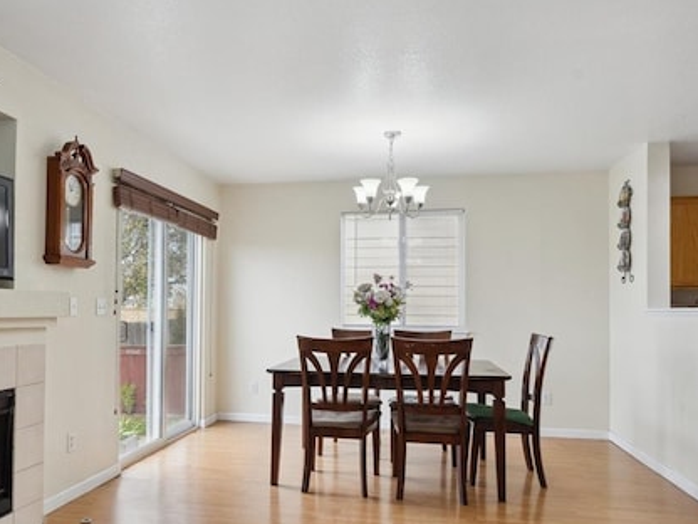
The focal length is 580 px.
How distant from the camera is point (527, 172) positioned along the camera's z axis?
562 cm

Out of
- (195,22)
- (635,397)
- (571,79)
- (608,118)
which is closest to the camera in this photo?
(195,22)

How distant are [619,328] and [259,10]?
419 centimetres

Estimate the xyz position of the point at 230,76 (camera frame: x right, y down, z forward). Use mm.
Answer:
(-662, -1022, 3271)

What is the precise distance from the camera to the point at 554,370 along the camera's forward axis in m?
5.51

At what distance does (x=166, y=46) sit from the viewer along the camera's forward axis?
9.48 feet

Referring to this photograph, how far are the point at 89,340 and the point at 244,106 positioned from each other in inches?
70.4

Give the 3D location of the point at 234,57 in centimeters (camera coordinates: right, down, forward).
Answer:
(-59, -104, 303)

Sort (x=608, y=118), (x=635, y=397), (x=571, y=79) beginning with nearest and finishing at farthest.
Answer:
(x=571, y=79), (x=608, y=118), (x=635, y=397)

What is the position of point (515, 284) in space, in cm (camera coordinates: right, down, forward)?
(157, 22, 563)

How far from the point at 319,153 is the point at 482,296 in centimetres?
209

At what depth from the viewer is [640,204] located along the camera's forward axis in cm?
480

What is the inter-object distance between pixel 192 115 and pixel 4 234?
154 centimetres

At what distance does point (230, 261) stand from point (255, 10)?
3.74 m

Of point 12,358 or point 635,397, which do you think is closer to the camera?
point 12,358

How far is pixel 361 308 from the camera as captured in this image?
413 cm

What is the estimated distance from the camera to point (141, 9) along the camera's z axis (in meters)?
2.54

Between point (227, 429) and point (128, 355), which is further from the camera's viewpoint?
point (227, 429)

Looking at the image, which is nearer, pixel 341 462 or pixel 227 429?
pixel 341 462

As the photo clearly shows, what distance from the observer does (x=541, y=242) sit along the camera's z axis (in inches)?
222

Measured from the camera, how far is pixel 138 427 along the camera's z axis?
14.7ft

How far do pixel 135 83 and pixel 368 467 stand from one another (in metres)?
3.02

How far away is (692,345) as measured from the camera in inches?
154
